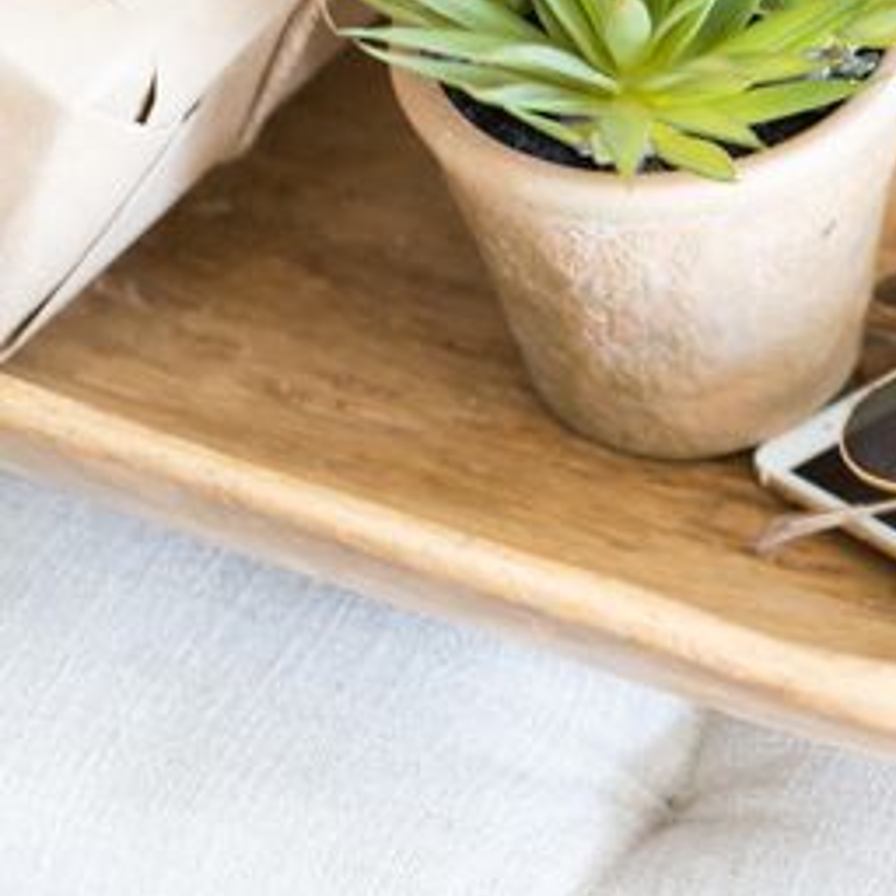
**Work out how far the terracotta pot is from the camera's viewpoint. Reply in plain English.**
1.047 m, roughly.

